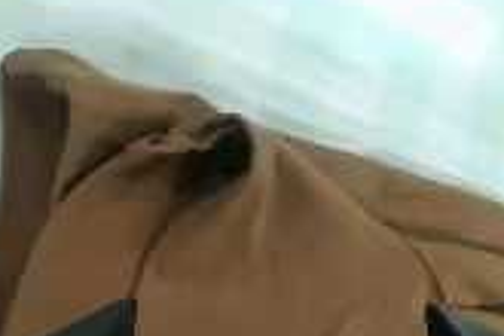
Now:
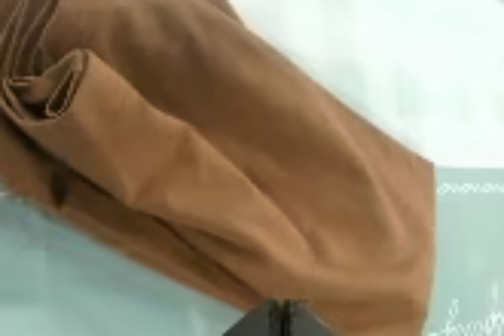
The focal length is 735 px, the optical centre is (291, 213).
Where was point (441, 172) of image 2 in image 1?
out of view
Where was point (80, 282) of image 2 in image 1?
out of view
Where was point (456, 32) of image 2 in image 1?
out of view
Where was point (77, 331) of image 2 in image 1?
out of view
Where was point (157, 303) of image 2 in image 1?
out of view
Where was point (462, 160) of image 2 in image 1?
out of view
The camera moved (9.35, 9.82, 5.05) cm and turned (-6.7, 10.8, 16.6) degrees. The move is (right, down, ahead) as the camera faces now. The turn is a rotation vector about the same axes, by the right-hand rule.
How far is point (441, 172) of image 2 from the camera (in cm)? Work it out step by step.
Same point in image 1: out of view, so can't triangulate
Estimated depth ≈ 61.3 cm
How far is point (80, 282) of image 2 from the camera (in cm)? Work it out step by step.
Same point in image 1: out of view, so can't triangulate
Estimated depth ≈ 36.2 cm
